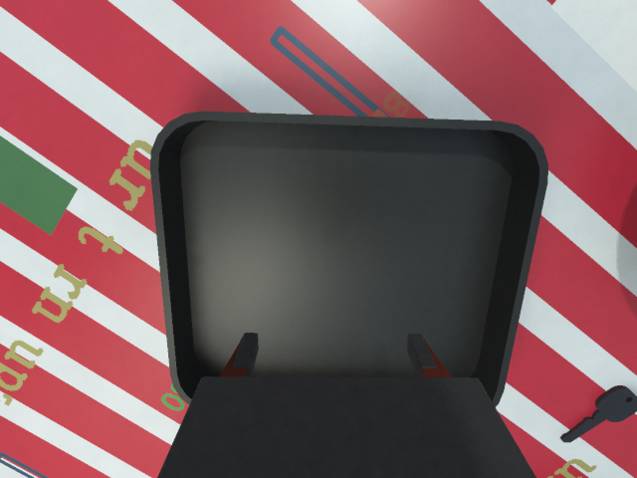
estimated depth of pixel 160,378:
26.1 cm
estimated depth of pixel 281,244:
22.6 cm
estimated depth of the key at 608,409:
25.3 cm
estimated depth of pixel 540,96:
20.0 cm
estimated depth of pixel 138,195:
22.3 cm
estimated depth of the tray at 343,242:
22.4 cm
